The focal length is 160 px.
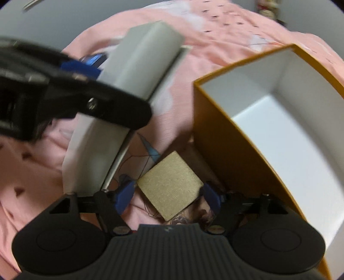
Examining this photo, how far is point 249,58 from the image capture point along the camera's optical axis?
0.155 metres

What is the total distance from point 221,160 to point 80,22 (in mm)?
1150

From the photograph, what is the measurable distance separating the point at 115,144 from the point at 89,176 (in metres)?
0.032

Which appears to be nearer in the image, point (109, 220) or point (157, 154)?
point (109, 220)

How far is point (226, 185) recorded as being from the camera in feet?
0.640

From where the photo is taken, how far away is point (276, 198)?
0.080 metres

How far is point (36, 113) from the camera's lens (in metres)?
0.047

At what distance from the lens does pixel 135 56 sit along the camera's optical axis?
0.265 feet

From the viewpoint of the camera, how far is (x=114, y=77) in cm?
8.8

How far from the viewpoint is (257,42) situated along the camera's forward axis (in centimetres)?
29.1

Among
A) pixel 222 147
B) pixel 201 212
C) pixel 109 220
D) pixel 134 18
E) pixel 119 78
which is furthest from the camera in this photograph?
pixel 134 18

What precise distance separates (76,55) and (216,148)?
0.887ft

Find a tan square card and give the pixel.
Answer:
[169, 187]

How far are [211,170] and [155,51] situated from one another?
0.564 ft

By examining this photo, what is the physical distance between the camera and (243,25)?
1.036 feet

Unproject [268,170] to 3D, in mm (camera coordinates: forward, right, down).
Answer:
(100, 72, 19)

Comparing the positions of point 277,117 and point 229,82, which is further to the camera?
point 277,117

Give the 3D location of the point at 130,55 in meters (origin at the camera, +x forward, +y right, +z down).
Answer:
(0.083, -0.023, -0.053)
